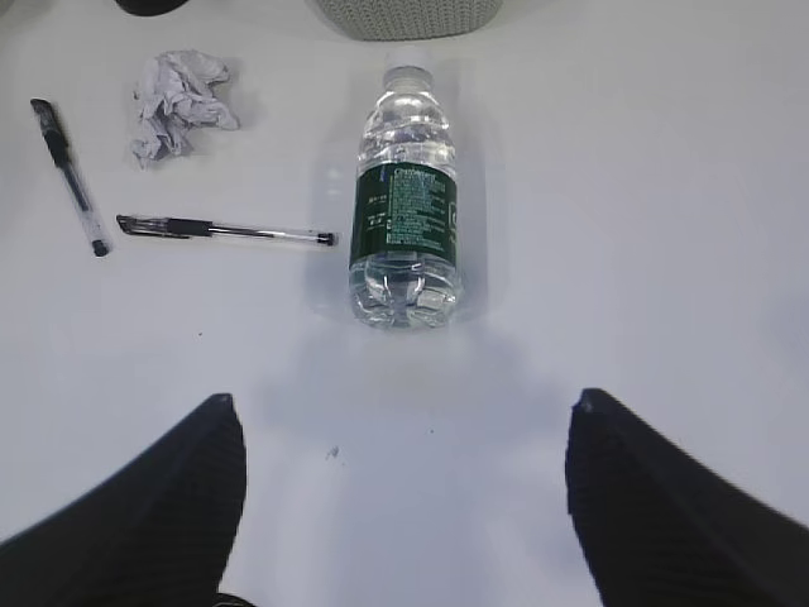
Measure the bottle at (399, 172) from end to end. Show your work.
Physical size ~ 17.5 cm
Edge pixels: (394, 51), (407, 328)
Size in the image = sqrt((407 - 394)**2 + (328 - 51)**2) = 277 px
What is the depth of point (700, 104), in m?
0.392
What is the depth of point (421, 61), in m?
0.386
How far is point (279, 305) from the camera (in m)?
0.390
